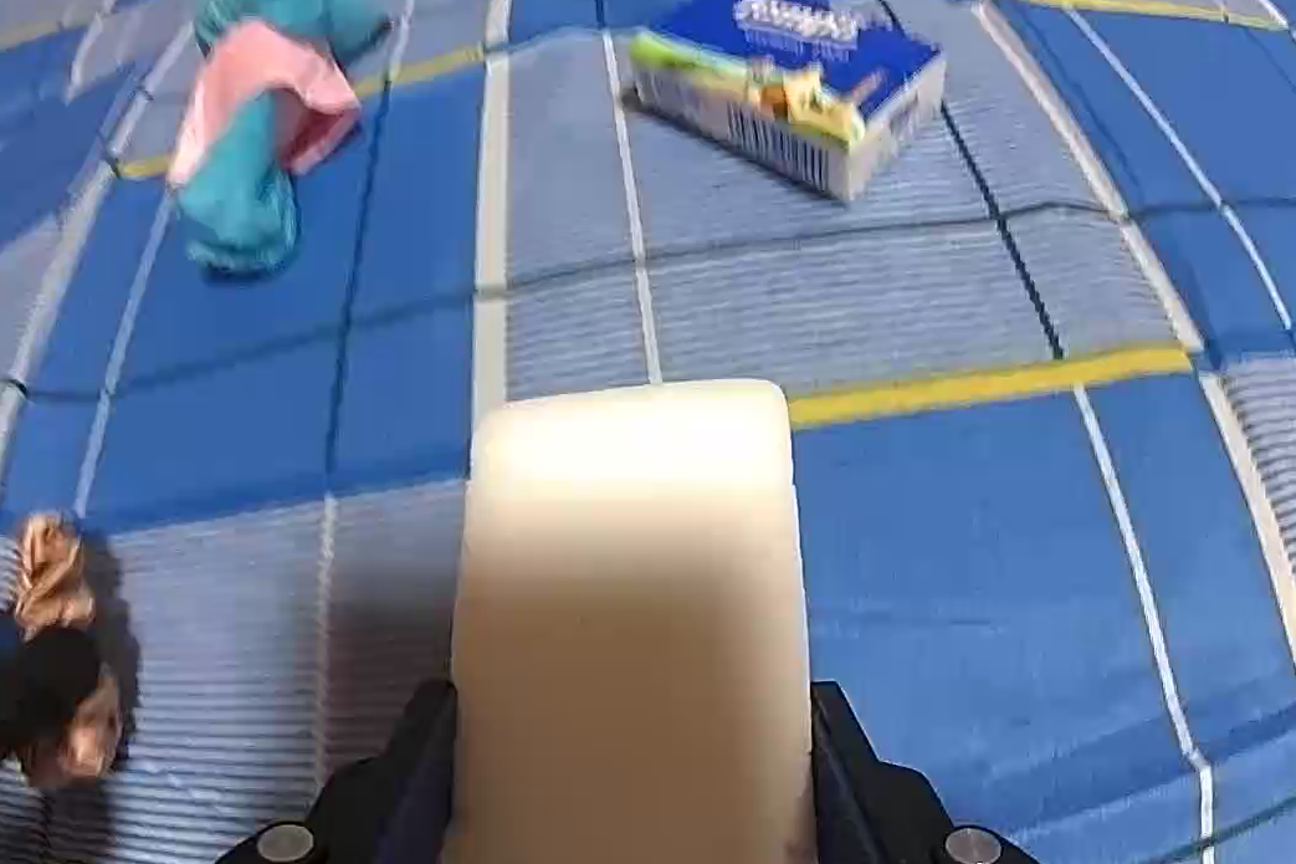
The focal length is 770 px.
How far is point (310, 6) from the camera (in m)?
0.20
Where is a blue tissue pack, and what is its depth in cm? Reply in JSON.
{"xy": [815, 91], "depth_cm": 16.6}
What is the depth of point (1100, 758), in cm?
12.0
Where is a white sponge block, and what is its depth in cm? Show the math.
Pixel: (629, 613)
Edges: (457, 690), (808, 672)
Size in the image = sqrt((808 - 457)^2 + (690 - 672)^2) = 351 px
Actual size: about 5.4 cm
Depth = focal length * actual size / size in the image = 770 * 5.4 / 351 = 11.8 cm
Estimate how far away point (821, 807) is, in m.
0.10
